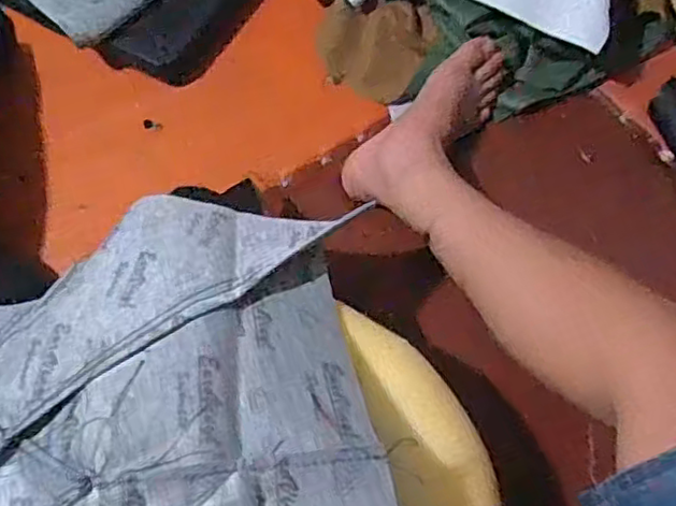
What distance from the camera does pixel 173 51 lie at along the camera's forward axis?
2.895 feet

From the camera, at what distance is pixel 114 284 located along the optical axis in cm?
57.2

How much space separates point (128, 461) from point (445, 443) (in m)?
0.247

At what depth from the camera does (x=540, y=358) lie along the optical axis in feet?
2.018

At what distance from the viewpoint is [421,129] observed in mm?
772

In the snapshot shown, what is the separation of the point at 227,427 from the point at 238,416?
0.038 feet

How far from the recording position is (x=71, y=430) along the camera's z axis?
474 mm

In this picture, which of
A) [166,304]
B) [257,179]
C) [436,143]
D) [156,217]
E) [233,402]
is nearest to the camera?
[233,402]

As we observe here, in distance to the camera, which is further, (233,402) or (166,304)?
(166,304)

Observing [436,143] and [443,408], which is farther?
[436,143]

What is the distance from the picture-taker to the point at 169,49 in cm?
88.0

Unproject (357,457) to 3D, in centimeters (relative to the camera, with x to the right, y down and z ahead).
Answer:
(1.1, 13.3, 47.4)

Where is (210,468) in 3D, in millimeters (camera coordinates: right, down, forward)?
(-82, 135, 451)

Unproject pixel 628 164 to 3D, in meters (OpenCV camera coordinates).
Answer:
(0.347, -0.108, 0.864)

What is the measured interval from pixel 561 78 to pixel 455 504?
1.672 feet

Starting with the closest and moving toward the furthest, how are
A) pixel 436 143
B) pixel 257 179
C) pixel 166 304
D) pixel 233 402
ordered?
pixel 233 402 < pixel 166 304 < pixel 436 143 < pixel 257 179

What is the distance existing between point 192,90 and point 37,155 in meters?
0.211

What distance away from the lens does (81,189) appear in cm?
83.9

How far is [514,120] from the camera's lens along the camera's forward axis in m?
0.844

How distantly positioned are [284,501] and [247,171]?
0.492 meters

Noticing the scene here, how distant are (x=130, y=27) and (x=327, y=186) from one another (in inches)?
12.92

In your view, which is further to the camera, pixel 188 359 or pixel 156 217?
pixel 156 217

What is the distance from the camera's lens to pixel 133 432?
0.466m
